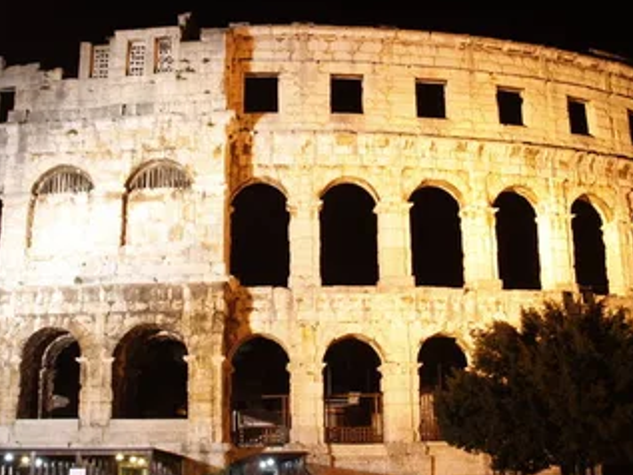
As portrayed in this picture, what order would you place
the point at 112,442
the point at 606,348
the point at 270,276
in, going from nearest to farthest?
the point at 606,348 < the point at 112,442 < the point at 270,276

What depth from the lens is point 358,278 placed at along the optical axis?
37998 mm

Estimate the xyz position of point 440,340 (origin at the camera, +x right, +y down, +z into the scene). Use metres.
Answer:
(5.07, 4.19, 38.45)

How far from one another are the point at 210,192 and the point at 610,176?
13.8m

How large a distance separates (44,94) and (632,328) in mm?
18679

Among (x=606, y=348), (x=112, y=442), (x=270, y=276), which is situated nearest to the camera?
(x=606, y=348)

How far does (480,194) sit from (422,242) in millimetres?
10072

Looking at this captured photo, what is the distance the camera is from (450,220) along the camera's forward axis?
130ft

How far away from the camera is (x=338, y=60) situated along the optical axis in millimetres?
29788

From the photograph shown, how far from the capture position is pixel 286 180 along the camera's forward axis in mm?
28778

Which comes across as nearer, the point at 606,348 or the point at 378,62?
the point at 606,348

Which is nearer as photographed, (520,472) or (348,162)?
(520,472)

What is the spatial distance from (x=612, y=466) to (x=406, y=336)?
6.72 metres

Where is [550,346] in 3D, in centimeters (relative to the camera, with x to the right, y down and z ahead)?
(544, 252, 2191)

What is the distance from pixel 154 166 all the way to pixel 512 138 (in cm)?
1153

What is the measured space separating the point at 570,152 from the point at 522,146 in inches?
72.9

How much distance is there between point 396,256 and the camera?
2850cm

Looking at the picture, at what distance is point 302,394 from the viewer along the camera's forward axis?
2733 centimetres

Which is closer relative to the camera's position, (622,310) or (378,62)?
(622,310)

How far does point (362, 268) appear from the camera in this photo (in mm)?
38417

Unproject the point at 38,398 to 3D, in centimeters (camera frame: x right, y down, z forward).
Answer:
(-874, 505, 2943)

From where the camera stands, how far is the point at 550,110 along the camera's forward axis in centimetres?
3119

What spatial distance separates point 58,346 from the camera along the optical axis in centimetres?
3008
